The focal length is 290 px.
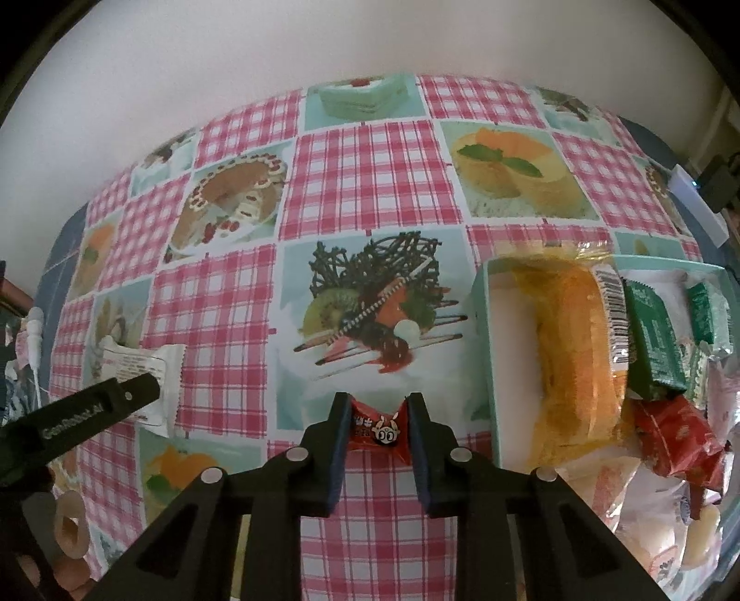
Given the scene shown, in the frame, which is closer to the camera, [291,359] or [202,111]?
[291,359]

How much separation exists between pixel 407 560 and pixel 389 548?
0.01 meters

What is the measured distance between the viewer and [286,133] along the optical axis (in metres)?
0.22

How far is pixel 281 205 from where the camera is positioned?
19.0 cm

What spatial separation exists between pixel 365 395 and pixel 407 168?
0.541 feet

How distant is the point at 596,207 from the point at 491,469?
0.22 meters

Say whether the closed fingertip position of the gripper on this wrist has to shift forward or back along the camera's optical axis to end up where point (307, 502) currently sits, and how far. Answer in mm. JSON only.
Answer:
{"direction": "back", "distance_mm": 67}

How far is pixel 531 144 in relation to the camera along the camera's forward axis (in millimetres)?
189

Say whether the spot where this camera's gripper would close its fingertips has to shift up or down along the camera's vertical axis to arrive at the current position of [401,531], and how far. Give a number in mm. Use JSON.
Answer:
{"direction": "down", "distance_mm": 67}

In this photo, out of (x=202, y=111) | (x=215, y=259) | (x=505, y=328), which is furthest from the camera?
(x=202, y=111)

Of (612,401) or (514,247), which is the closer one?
(612,401)

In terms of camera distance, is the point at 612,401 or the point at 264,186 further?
the point at 264,186

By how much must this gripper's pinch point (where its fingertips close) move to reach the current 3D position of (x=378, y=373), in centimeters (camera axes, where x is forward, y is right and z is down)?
(1.6, 0.1, -1.2)

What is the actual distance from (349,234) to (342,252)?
13 mm

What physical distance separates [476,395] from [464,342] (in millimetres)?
29

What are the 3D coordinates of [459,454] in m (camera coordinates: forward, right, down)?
(0.076, 0.025, 0.038)

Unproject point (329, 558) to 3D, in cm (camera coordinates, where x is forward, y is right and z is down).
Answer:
(11.3, -2.4, 12.4)

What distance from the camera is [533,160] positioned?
184 mm

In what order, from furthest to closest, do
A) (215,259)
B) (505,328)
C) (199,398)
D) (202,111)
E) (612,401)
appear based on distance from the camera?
1. (202,111)
2. (215,259)
3. (199,398)
4. (505,328)
5. (612,401)

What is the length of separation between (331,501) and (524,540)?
0.177ft

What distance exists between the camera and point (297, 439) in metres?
0.14

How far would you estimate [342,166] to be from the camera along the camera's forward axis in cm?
19.7

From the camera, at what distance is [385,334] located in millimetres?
151

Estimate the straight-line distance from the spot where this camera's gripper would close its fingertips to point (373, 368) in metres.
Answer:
0.02

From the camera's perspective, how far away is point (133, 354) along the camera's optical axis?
0.541 feet

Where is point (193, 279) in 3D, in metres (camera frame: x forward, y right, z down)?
(0.180, -0.136, -0.035)

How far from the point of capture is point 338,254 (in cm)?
17.1
